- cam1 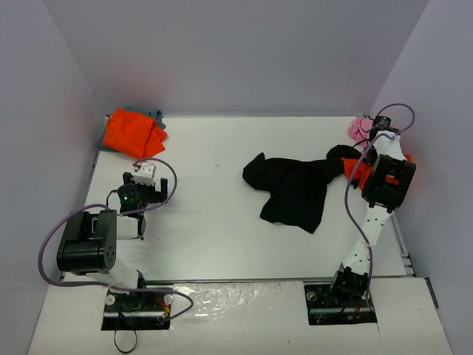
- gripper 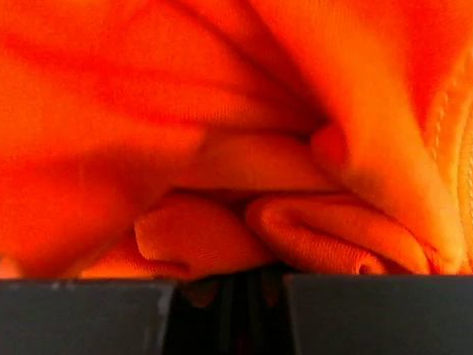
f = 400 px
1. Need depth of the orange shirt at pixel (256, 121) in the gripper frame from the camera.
About 0.085 m.
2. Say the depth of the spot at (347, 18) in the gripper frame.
I'd say 0.070 m.
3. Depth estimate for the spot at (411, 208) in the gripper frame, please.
The camera is 0.082 m from the spot at (411, 208) in the gripper frame.
